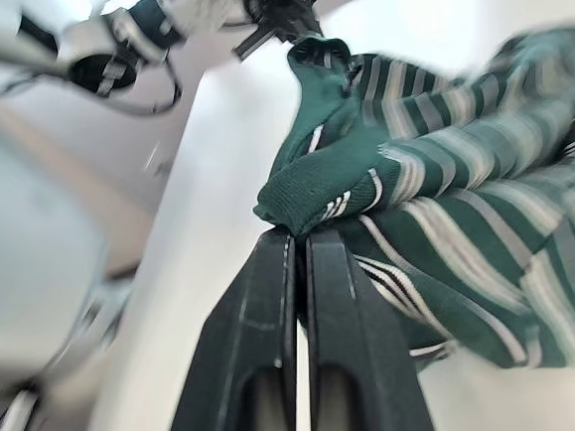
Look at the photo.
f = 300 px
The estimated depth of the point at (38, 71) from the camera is 0.336 metres.
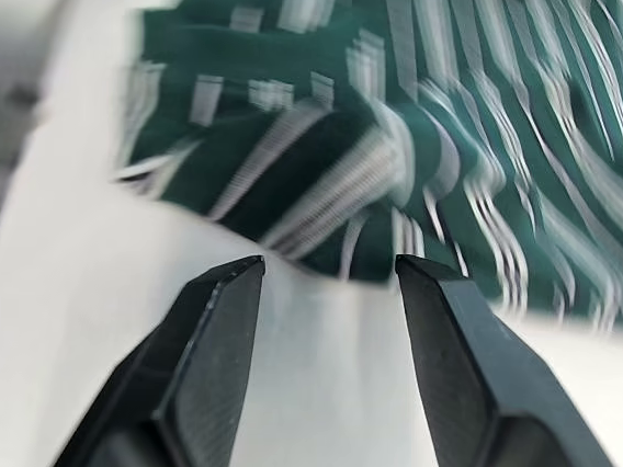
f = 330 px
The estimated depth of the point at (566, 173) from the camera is 0.149 metres.
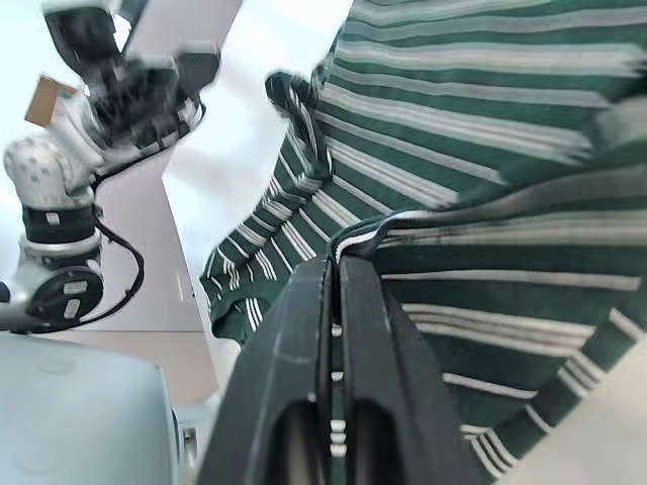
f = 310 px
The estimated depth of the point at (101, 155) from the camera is 0.283 metres.
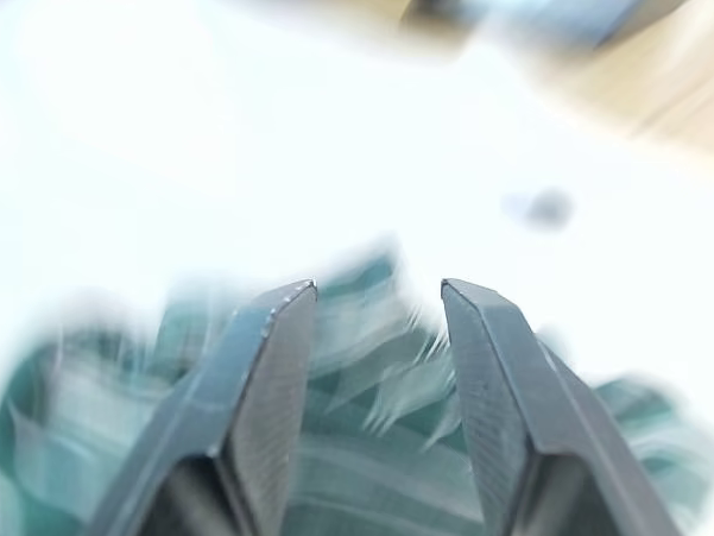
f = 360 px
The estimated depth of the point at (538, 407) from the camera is 0.053 metres.
